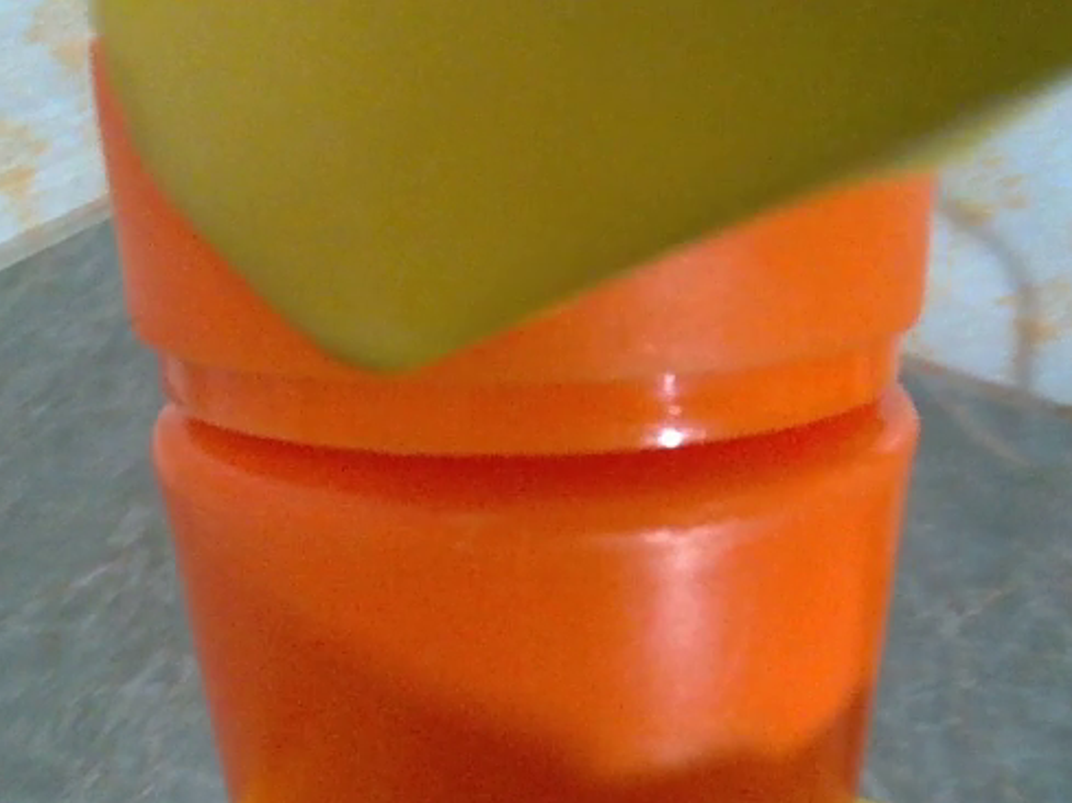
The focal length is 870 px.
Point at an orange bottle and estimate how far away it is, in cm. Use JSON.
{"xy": [540, 600], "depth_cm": 4.7}
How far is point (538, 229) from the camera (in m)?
0.040
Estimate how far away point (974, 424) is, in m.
0.522
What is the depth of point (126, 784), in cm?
29.8
